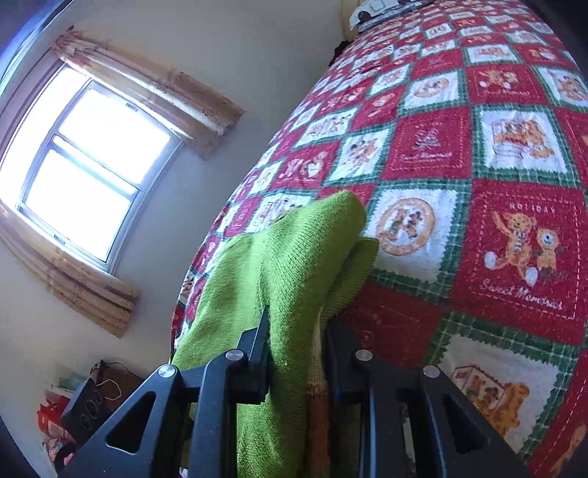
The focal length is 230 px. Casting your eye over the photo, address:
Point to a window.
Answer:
(92, 166)

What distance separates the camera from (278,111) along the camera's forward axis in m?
1.34

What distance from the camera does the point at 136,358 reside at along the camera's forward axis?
111.2cm

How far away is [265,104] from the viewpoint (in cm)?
129.3

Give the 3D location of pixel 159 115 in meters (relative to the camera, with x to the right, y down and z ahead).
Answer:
(-0.798, -0.798, 0.949)

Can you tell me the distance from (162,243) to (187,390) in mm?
1349

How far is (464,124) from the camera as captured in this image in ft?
0.42

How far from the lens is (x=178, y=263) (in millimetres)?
1237

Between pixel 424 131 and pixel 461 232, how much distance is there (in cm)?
11.5

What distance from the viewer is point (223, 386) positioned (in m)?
0.06

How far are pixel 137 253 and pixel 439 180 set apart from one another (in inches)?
56.09

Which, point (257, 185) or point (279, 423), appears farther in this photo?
point (257, 185)

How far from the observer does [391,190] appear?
17.2cm

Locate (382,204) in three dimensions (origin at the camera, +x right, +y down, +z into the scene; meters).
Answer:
(0.070, -0.040, 0.172)

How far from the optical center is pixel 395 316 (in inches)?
4.78

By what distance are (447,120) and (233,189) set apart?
1327mm

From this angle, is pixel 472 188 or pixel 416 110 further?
pixel 416 110

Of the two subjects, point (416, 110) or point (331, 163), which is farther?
point (331, 163)
